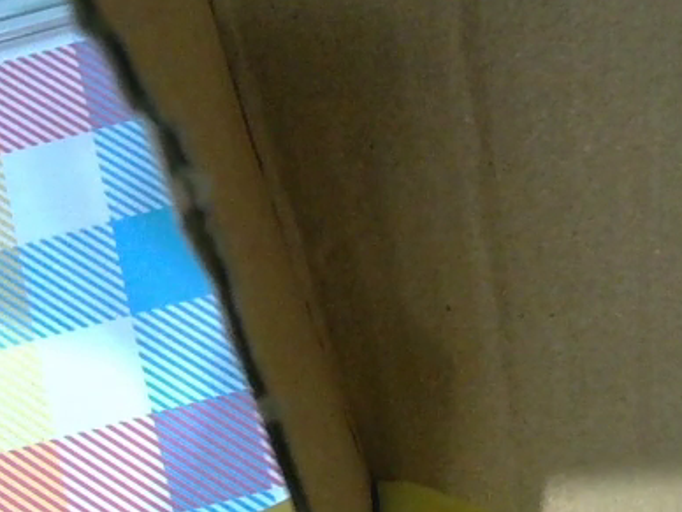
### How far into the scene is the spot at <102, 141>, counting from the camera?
about 634 mm

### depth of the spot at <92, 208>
about 626 mm

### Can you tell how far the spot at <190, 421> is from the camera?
about 596 mm

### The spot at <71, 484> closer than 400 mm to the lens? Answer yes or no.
no

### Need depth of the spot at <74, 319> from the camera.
about 612 mm

